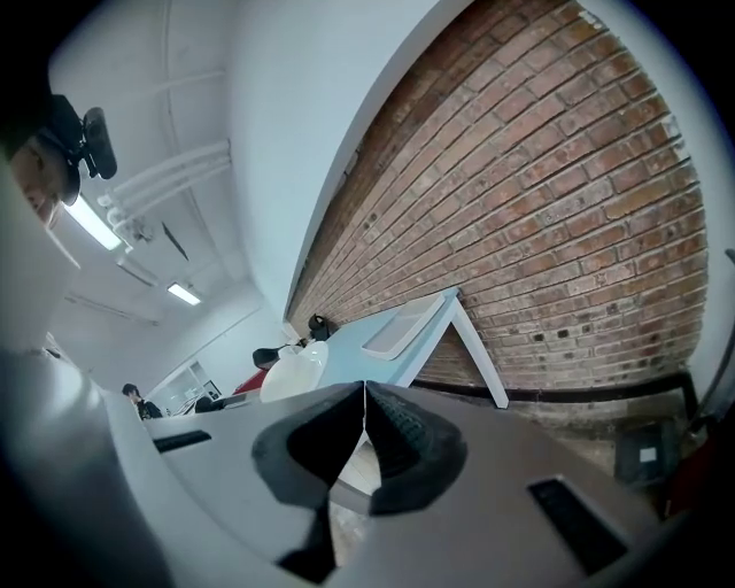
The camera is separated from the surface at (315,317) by 189cm.
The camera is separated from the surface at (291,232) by 109cm.
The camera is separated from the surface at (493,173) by 37cm.
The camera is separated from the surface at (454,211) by 51cm.
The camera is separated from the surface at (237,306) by 357cm.
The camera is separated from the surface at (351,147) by 54cm.
